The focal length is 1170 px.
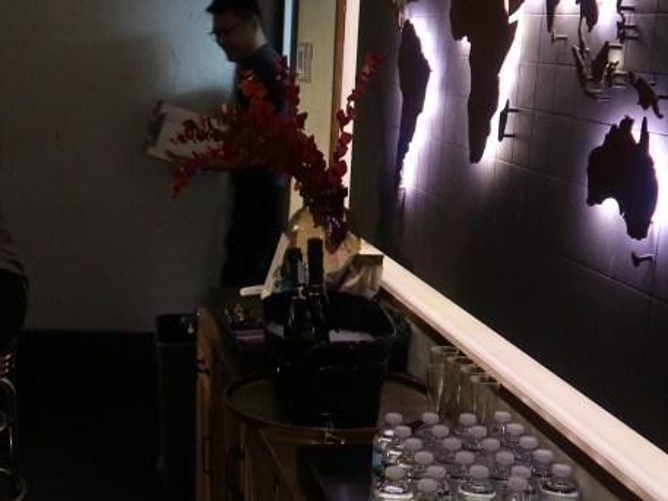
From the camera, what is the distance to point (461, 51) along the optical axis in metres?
2.70

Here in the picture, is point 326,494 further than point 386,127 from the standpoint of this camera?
No

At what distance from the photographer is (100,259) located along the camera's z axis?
5.43m

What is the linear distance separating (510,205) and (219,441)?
1.00m

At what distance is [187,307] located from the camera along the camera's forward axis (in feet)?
18.3

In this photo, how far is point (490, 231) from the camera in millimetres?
2507

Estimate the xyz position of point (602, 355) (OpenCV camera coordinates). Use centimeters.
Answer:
(44, 18, 198)

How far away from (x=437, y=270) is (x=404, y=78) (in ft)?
1.70

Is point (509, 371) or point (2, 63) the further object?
point (2, 63)

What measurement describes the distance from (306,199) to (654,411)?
3.62 feet

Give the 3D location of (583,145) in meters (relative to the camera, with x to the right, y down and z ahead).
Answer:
(0.42, -0.17, 2.07)

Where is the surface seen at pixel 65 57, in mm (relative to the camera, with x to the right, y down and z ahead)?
(-1208, -861, 5233)

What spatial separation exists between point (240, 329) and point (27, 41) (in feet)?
9.45

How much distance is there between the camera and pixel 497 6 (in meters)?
2.46

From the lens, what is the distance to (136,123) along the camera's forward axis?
534 centimetres

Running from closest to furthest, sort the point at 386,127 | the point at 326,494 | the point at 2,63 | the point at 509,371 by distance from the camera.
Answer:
the point at 326,494 < the point at 509,371 < the point at 386,127 < the point at 2,63

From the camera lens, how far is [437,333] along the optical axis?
267 cm

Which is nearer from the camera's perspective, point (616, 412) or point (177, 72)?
point (616, 412)

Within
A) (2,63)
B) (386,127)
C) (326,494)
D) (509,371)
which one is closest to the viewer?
(326,494)

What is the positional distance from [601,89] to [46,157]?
12.3ft

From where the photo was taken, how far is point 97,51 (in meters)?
5.25

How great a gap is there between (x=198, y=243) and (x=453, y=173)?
289cm

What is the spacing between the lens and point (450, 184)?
276cm
